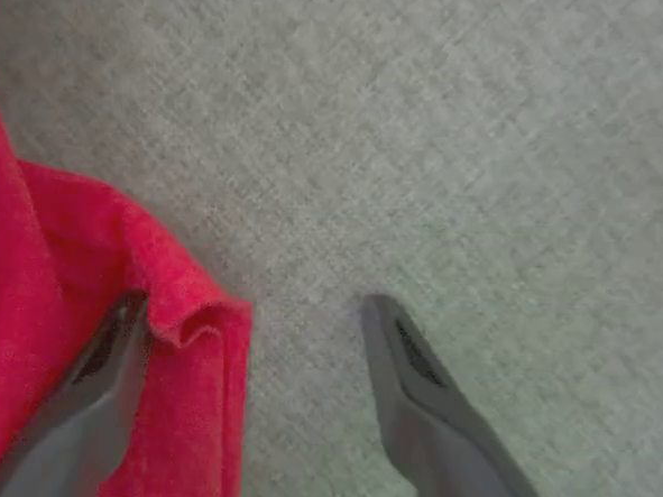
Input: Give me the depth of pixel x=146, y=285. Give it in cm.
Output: 9.1 cm
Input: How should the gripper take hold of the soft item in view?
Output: Pinch the raised fold gently.
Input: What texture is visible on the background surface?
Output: It has a fine, mottled, woven-looking texture.
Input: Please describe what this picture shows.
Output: A piece of red fabric with a folded edge lies on a grey surface, with the two dark fingers of a gripper positioned near it.
